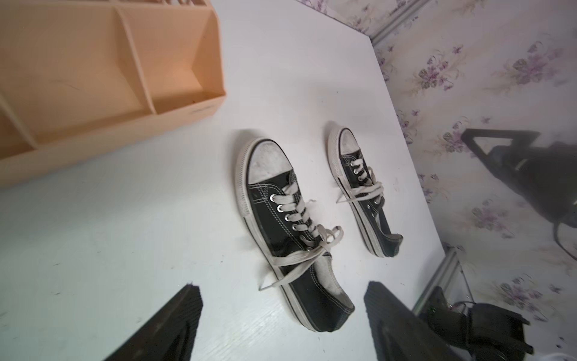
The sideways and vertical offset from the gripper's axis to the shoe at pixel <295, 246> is 1.4 centimetres right and 11.1 centimetres down.
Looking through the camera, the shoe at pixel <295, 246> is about 27.1 centimetres away.
